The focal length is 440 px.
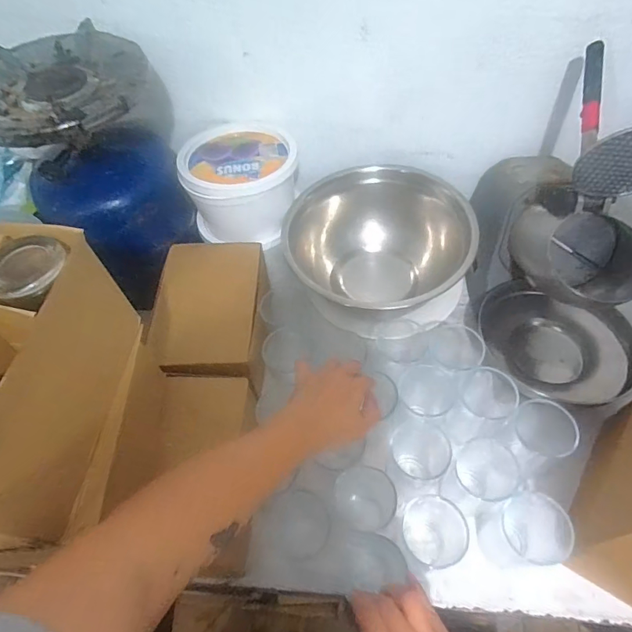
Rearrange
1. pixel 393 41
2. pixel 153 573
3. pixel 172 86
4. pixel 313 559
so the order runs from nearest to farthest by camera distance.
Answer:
pixel 153 573 < pixel 313 559 < pixel 393 41 < pixel 172 86

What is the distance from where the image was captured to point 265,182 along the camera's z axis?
61.4 cm

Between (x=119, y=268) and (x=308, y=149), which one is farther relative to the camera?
(x=308, y=149)

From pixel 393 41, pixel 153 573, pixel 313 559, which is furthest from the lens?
pixel 393 41

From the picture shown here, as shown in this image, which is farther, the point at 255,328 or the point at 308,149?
the point at 308,149

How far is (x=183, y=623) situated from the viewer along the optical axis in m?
0.837

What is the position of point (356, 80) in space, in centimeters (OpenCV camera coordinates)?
(5.7, -33.5, 62.8)

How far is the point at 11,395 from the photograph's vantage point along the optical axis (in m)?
0.278

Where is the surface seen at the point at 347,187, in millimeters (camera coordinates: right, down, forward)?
(47, -193, 668)

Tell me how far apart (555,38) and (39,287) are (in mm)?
670

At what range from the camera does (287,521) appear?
0.532 metres

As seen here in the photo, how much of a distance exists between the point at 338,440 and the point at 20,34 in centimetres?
68.7

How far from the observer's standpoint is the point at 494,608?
495mm

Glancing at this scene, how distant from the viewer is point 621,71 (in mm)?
592

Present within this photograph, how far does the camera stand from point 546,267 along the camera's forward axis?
51.8 cm

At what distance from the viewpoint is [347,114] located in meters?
0.667

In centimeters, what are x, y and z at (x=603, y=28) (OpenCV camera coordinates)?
(36.3, -36.3, 55.8)

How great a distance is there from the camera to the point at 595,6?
1.783 feet

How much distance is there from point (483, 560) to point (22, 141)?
689mm

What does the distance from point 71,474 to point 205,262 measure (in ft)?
1.247

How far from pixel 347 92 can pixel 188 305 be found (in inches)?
15.09

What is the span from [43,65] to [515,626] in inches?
38.09

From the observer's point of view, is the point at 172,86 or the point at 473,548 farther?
the point at 172,86
